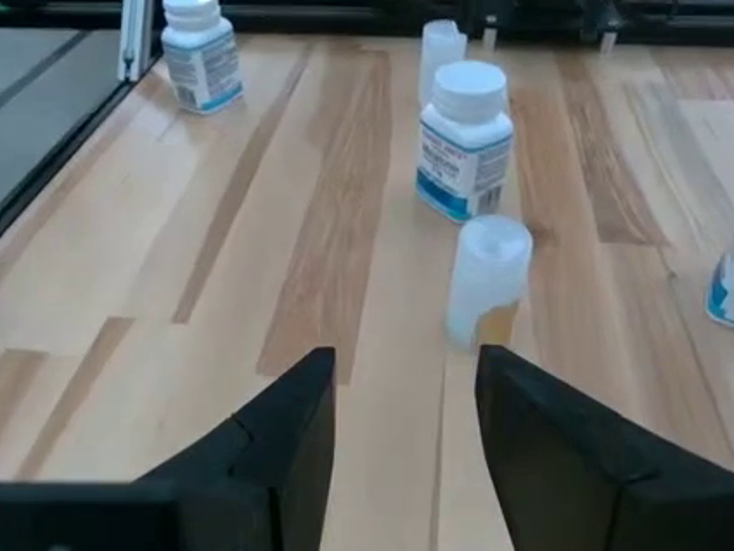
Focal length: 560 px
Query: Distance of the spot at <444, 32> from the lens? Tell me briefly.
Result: The camera is 0.415m from the spot at <444, 32>.
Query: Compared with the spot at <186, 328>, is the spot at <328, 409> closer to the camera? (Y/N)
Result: Y.
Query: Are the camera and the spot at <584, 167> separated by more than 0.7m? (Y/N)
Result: N.
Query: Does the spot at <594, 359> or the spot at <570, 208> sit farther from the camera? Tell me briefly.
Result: The spot at <570, 208> is more distant.
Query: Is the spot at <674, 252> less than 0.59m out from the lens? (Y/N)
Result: Y.
